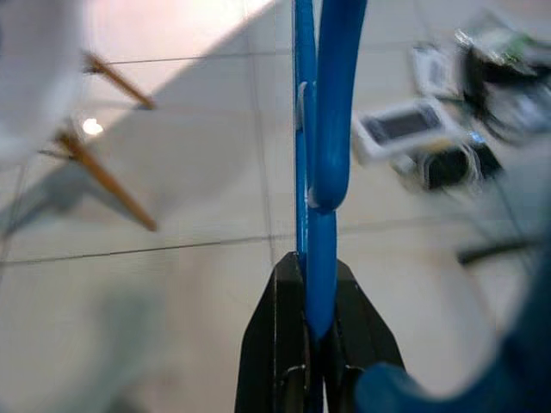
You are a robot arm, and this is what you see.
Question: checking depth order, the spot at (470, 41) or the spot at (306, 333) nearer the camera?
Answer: spot at (306, 333)

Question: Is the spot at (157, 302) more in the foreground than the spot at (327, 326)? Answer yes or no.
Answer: no

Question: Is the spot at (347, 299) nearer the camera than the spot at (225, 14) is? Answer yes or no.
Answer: yes

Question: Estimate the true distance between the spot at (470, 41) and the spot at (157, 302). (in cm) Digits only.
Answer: 109.9

